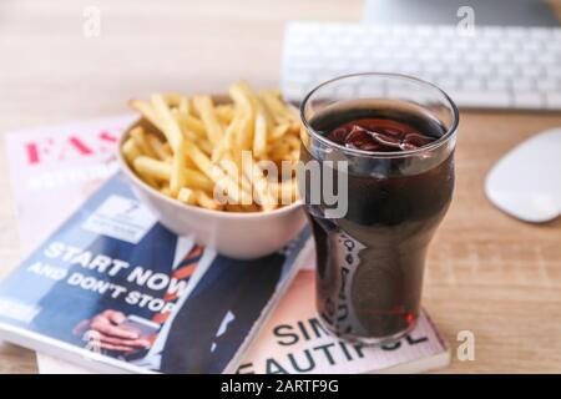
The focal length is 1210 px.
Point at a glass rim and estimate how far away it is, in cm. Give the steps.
Location: (382, 153)
Edges: (301, 114), (459, 122)
Size in the image = √((459 − 301)² + (122 − 114)²) = 158 px
Physical size ≈ 8.8 cm
Depth = focal length × physical size ÷ size in the image = 1210 × 8.8 ÷ 158 = 67.4 cm
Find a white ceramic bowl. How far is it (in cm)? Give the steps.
Location: (220, 222)
Edges: (125, 175), (287, 242)
Size in the image = √((287 − 125)² + (242 − 175)²) = 175 px
Physical size ≈ 10.9 cm
Depth = focal length × physical size ÷ size in the image = 1210 × 10.9 ÷ 175 = 75.4 cm
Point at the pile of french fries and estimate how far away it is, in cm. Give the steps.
Location: (217, 149)
Edges: (126, 140), (298, 157)
Size in the image = √((298 − 126)² + (157 − 140)²) = 173 px
Physical size ≈ 11.0 cm
Depth = focal length × physical size ÷ size in the image = 1210 × 11.0 ÷ 173 = 76.9 cm
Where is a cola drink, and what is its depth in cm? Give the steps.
Location: (378, 215)
Edges: (365, 342), (388, 102)
Size in the image = √((388 − 365)² + (342 − 102)²) = 241 px
Physical size ≈ 13.9 cm
Depth = focal length × physical size ÷ size in the image = 1210 × 13.9 ÷ 241 = 69.8 cm
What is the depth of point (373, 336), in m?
0.730
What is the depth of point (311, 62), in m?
0.961
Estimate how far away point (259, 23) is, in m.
1.067
